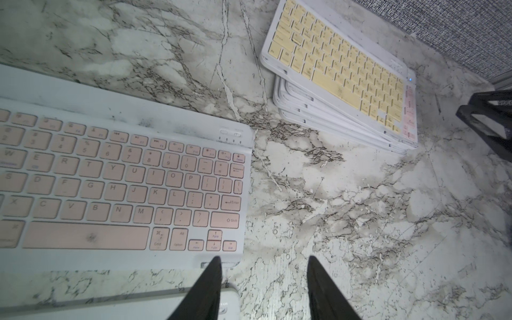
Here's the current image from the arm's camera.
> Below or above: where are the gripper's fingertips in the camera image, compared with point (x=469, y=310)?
In the camera image, the gripper's fingertips are above point (x=469, y=310).
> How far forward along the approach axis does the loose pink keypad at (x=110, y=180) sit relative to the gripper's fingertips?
The loose pink keypad at (x=110, y=180) is 2.9 inches ahead.
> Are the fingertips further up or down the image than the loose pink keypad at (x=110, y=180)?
In the image, the fingertips appear further down.
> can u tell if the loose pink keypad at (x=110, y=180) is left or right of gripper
Left, as far as I can tell.
